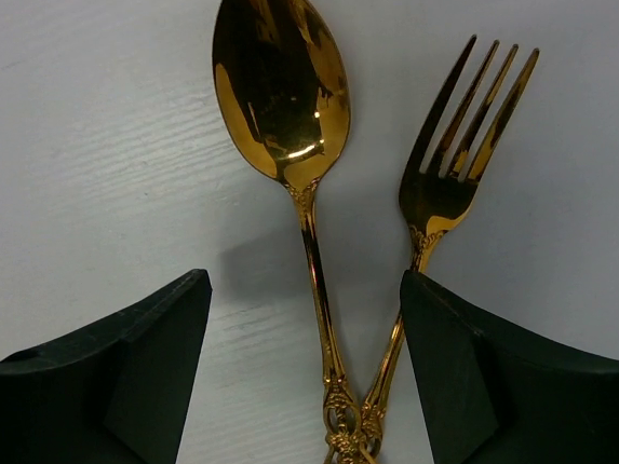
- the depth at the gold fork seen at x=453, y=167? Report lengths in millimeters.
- about 147 millimeters
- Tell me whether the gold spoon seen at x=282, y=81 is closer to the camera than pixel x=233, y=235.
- yes
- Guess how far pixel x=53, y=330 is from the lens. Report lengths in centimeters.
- about 17.3 centimeters
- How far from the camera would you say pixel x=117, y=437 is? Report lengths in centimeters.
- about 7.8 centimeters
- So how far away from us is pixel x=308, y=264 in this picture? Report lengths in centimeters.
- about 15.7 centimeters
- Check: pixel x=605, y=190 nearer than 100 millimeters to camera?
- no
